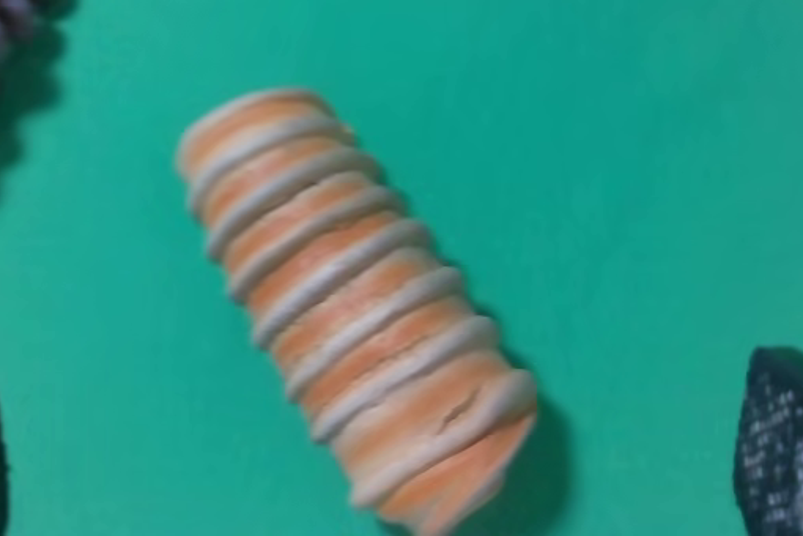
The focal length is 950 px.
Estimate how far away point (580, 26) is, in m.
0.339
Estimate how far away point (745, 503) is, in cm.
11.9
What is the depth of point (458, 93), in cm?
33.7
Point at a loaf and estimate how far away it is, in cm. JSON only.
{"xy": [351, 301], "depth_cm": 27.5}
